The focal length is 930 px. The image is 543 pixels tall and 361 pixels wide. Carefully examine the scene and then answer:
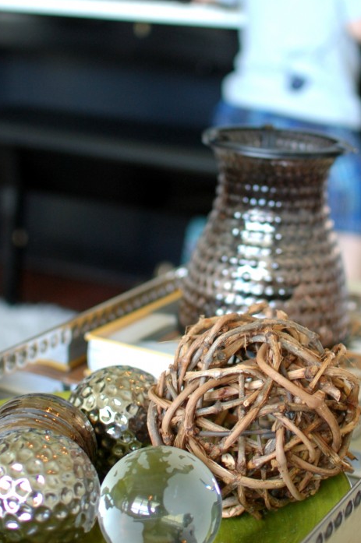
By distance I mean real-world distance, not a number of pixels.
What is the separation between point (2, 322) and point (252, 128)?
4.46ft

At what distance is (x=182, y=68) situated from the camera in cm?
245

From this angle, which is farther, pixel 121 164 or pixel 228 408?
pixel 121 164

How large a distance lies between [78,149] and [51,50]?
1.30 ft

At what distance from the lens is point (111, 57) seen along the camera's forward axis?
2.34 metres

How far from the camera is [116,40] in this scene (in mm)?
2283

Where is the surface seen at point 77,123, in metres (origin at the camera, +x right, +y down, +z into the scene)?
(-0.26, -0.37, 2.33)

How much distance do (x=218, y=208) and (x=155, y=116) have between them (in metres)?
1.75

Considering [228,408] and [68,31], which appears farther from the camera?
[68,31]

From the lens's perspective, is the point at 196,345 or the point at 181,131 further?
the point at 181,131

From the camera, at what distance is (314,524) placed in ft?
1.99

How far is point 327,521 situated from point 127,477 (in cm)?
12

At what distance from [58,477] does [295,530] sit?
0.18 m

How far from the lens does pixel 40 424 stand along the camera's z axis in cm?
59

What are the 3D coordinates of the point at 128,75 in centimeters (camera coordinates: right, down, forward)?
(-15, -55, 259)

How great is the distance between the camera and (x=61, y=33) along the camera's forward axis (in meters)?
2.34

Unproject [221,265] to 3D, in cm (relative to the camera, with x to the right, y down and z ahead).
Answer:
(4, -1, 85)

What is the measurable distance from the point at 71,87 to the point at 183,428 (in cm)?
220

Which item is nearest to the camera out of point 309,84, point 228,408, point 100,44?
point 228,408

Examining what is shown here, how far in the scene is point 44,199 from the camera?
2802 millimetres

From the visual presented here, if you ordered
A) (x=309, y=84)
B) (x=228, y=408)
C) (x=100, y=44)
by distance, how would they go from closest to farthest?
1. (x=228, y=408)
2. (x=309, y=84)
3. (x=100, y=44)

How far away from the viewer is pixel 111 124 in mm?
2378

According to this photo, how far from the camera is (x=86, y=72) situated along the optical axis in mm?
2638
